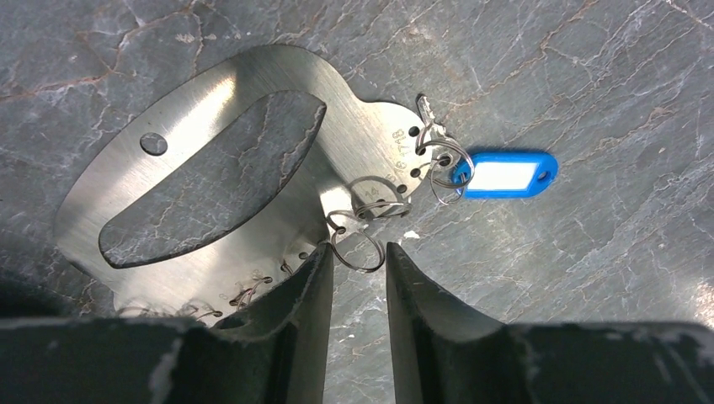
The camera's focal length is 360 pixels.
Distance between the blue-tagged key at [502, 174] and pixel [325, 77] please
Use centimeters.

about 8.2cm

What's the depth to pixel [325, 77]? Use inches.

about 4.6in

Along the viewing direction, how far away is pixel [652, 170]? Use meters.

about 0.172m

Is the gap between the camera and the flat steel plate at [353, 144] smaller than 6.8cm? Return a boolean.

false

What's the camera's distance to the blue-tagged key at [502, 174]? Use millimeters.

about 150mm

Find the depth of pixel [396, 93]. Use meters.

about 0.125m

